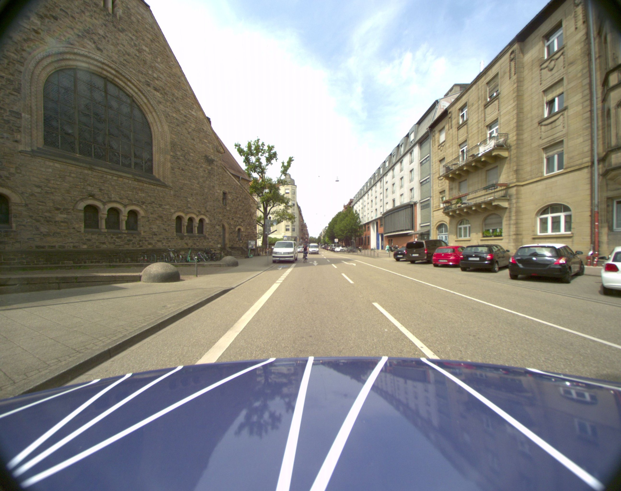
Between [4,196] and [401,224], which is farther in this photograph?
[401,224]

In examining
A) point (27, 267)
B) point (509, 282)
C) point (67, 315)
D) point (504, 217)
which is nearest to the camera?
point (67, 315)

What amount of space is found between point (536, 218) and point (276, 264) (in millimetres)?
18574

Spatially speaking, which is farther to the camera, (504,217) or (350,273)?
(504,217)

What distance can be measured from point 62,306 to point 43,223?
959 cm

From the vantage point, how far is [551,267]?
27.1 feet

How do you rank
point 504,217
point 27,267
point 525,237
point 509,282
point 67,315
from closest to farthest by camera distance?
1. point 67,315
2. point 509,282
3. point 27,267
4. point 525,237
5. point 504,217

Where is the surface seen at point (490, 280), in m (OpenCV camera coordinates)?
(8.32, 1.53, 10.15)

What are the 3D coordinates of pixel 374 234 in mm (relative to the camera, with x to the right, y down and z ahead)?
(16027, -3386, 55361)

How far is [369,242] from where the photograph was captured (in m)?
57.7

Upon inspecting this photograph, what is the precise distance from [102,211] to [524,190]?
27432 millimetres

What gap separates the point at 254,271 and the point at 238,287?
5308mm

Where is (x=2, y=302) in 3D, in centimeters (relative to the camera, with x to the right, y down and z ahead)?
(-802, 142, 566)

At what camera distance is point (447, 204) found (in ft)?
77.8

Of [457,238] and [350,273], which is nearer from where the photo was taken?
[350,273]

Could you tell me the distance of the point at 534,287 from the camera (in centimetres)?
845

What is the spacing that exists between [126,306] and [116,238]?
447 inches

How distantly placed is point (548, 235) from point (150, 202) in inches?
1048

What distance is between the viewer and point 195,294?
6.99m

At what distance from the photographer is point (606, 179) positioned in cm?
1053

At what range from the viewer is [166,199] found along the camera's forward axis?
653 inches

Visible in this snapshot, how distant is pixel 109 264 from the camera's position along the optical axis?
44.0ft

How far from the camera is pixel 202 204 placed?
19.5 meters
